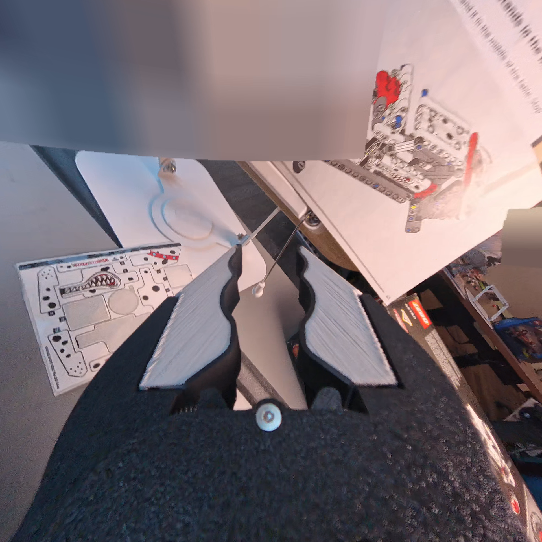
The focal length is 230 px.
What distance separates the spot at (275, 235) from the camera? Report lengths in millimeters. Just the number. 426
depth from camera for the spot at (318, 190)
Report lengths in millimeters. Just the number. 152
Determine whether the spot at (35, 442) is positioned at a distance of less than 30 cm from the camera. Yep
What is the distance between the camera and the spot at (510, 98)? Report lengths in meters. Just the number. 0.134
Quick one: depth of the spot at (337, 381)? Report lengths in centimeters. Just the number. 6.5
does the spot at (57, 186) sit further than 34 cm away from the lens Nope
